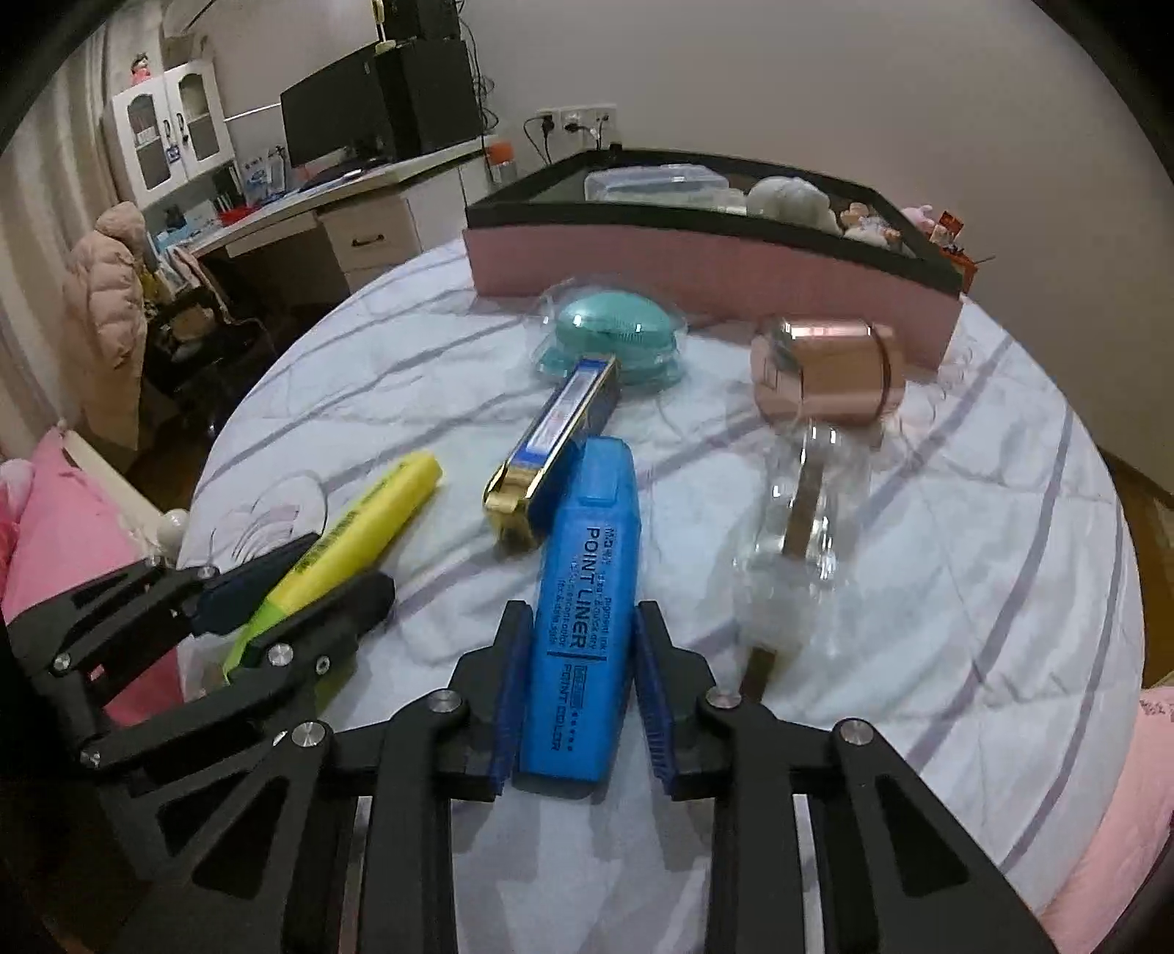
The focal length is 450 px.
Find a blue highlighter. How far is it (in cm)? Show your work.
Pixel: (593, 548)
Edges: (538, 602), (632, 613)
Span in the image = √((632 − 538)² + (613 − 602)²) = 95 px
True span ≈ 2.3 cm
Distance from the camera = focal length × true span / span in the image = 450 × 2.3 / 95 = 10.9 cm
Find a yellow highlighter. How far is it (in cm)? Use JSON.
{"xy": [373, 521], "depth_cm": 13.0}
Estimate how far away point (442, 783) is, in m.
0.064
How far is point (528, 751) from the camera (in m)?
0.091
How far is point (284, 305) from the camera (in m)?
1.806
